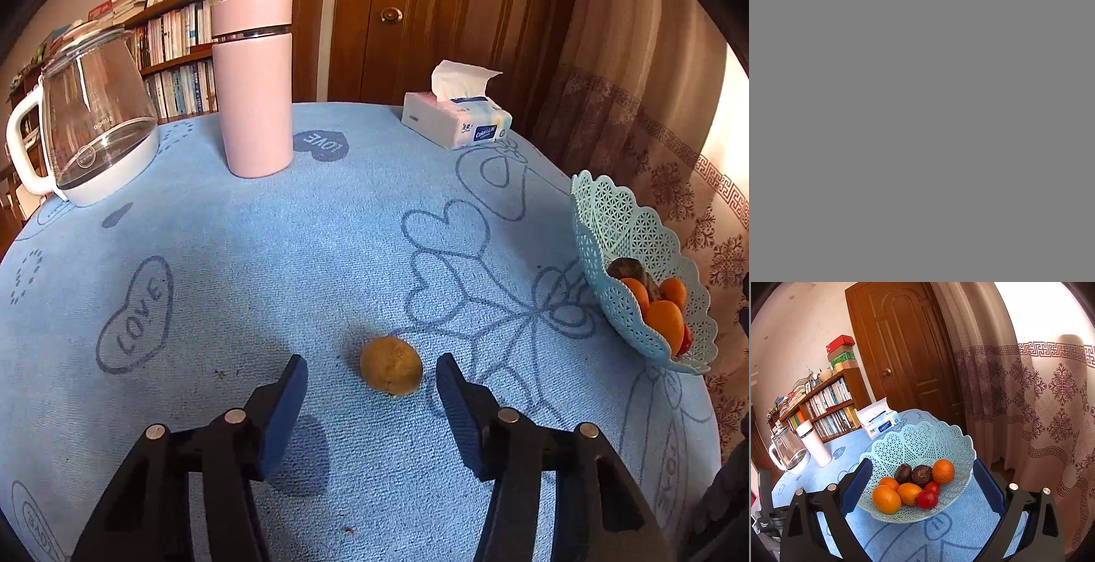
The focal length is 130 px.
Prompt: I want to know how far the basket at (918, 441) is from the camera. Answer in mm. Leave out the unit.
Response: 294

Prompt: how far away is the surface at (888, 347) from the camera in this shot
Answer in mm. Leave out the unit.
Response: 987

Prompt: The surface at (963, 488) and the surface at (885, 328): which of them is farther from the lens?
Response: surface at (885, 328)

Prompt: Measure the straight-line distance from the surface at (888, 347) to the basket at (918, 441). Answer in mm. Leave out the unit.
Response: 1021

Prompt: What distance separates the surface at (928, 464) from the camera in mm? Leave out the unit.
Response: 251

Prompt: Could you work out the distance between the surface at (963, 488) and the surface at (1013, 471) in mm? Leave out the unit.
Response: 960

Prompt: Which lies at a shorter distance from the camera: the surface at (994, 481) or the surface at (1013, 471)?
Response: surface at (994, 481)

